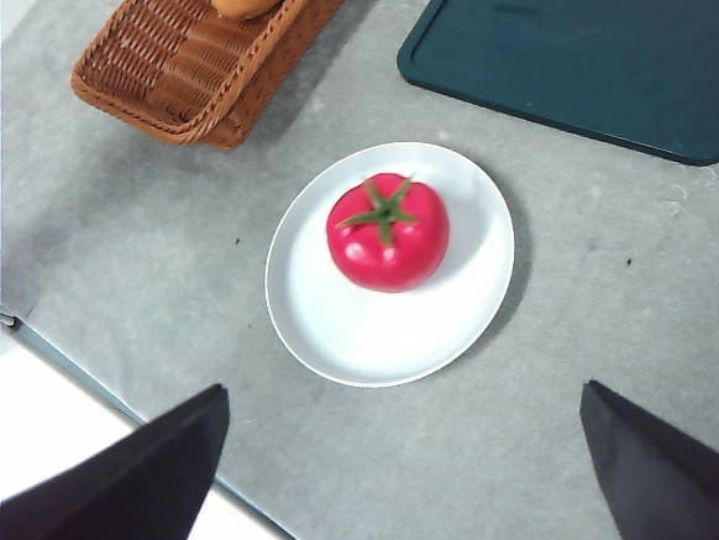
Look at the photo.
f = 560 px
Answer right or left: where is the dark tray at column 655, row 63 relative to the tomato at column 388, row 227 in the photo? Right.
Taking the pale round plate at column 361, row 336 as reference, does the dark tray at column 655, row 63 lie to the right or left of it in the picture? Right.
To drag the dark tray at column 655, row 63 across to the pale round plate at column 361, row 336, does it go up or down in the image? Down.
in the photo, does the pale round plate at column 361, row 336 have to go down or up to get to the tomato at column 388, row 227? Up.
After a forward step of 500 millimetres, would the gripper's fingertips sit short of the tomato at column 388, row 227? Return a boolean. False
